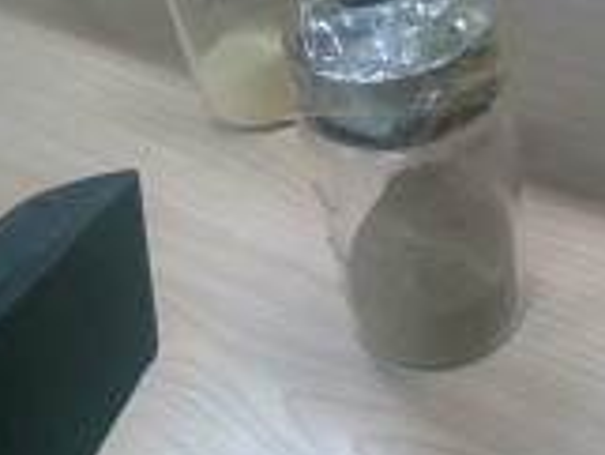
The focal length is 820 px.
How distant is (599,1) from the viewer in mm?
502

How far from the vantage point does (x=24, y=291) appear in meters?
0.073

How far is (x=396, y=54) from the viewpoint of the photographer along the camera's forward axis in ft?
0.790

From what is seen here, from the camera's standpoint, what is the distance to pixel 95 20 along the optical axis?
63.0cm

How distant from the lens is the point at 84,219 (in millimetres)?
82

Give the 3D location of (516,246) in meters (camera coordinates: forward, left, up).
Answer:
(0.310, -0.083, -0.008)

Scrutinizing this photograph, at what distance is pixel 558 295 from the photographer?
0.337 m

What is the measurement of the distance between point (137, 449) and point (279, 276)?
0.096 metres

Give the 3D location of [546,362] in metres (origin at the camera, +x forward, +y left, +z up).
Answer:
(0.316, -0.096, -0.053)

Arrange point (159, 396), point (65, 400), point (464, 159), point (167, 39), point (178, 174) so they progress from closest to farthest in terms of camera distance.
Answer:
point (65, 400)
point (464, 159)
point (159, 396)
point (178, 174)
point (167, 39)

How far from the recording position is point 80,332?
0.081 metres

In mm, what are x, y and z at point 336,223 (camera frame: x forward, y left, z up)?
(294, -13, 2)

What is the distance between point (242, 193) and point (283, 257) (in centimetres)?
5.8

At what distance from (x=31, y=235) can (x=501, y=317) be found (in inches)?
10.29

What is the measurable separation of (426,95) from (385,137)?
19 millimetres

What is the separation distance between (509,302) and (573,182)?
0.099 meters

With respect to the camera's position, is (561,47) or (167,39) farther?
(167,39)

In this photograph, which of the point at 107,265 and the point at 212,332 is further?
the point at 212,332

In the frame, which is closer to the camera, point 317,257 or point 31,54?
point 317,257

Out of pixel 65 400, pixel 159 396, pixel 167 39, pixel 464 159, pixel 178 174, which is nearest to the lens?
pixel 65 400

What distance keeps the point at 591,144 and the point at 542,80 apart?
2.62 inches

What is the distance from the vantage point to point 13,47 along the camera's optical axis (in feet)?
2.054

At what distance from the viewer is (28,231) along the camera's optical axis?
3.20 inches
